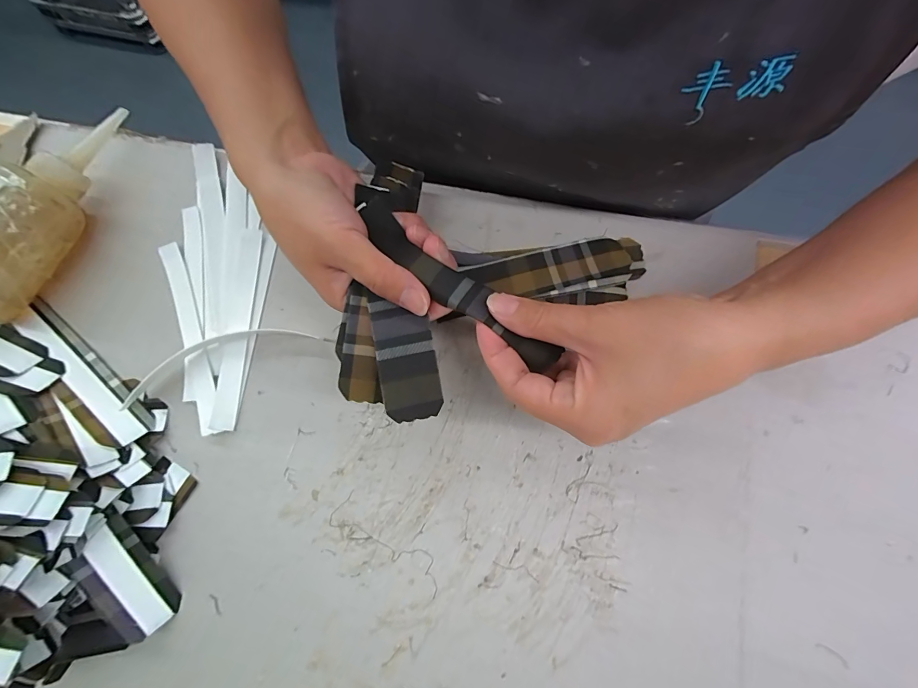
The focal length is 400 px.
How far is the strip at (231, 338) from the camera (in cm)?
27.4
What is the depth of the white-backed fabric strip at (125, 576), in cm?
23.8
